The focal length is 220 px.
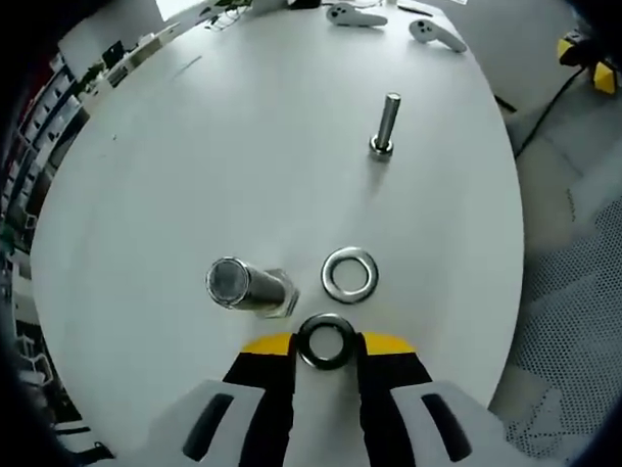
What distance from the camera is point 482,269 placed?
127 millimetres

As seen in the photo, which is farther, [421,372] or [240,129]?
[240,129]

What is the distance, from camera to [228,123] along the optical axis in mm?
197

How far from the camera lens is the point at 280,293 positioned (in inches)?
4.43

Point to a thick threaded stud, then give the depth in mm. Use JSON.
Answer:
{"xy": [245, 286], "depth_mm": 70}

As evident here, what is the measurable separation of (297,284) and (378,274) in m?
0.053

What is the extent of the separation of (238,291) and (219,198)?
11.8cm

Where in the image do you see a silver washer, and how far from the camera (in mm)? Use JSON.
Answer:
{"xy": [350, 274], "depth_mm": 137}

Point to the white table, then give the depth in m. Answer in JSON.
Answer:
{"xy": [239, 142], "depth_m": 0.184}

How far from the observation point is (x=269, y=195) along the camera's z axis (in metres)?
0.161

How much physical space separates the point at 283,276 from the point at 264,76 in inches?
10.12

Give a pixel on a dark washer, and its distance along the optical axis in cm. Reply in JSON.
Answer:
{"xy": [327, 340], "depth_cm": 12.5}

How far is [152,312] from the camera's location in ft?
0.453

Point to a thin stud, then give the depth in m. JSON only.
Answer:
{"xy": [386, 125], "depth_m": 0.129}

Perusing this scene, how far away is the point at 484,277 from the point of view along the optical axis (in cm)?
12.5

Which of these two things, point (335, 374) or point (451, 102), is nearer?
point (335, 374)

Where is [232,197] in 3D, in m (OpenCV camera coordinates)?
(-0.063, -0.029, 0.164)

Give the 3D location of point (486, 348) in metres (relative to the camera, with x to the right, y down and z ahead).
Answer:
(0.134, 0.089, 0.107)

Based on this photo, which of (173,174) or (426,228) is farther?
(173,174)

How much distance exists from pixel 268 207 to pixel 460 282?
153 mm

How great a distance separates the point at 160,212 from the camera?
0.168 m

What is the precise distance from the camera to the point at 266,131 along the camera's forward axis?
185 millimetres
